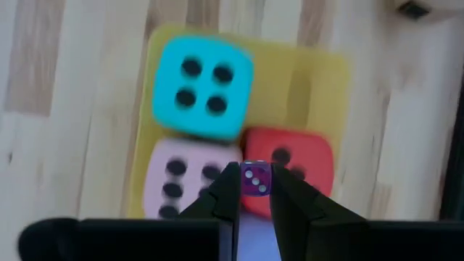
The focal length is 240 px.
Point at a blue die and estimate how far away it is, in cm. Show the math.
Location: (204, 78)
Endpoints: (192, 134), (212, 37)
Apparent span = √((212 − 192)² + (134 − 37)²) = 99 px
Real span ≈ 8.0 cm
Distance from the camera = focal length × real span / apparent span = 240 × 8.0 / 99 = 19.4 cm
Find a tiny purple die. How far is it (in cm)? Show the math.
Location: (255, 170)
Endpoints: (255, 161), (257, 196)
Apparent span = √((257 − 255)² + (196 − 161)²) = 35 px
Real span ≈ 1.5 cm
Distance from the camera = focal length × real span / apparent span = 240 × 1.5 / 35 = 10.3 cm
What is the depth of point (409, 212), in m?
0.304
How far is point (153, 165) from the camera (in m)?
0.194
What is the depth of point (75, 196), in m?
0.263
